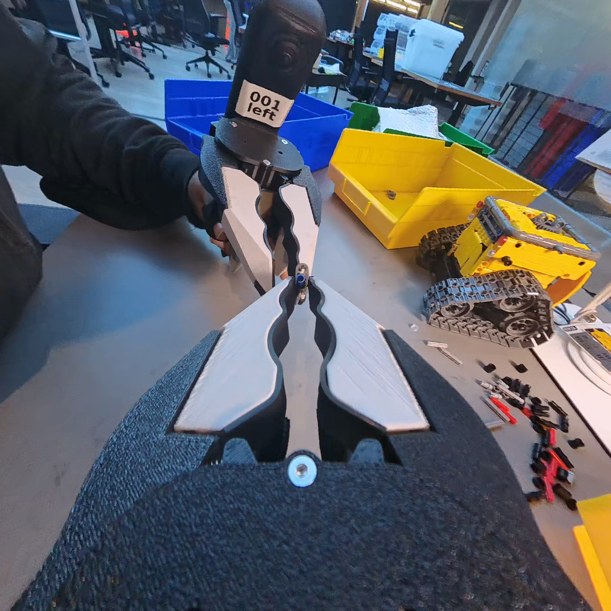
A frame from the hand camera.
Is pixel (x=290, y=366) nearer to the point the photo was taken from than pixel (x=514, y=17)?
Yes.
How far away does pixel (x=439, y=49) sit from the point where this was shot?
3.072 m.
I need to know: is pixel (x=353, y=185) nearer the camera than pixel (x=463, y=383) is?
No.
camera to pixel (x=379, y=52) distance pls
3.943 m.
